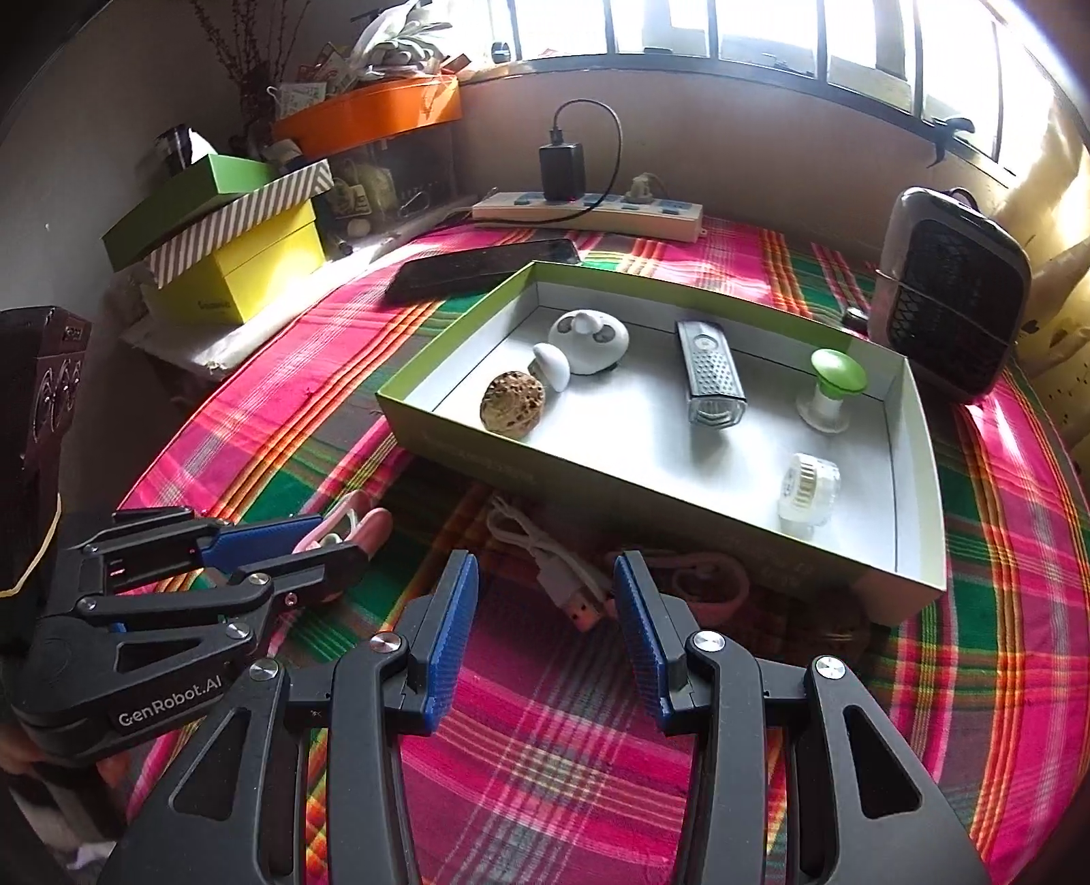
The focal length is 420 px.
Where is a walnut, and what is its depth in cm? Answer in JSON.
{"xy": [512, 401], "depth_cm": 17.4}
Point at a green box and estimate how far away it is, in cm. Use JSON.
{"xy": [614, 446], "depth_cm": 18.6}
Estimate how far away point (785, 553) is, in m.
0.115
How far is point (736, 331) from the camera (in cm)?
21.5
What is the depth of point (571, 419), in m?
0.199
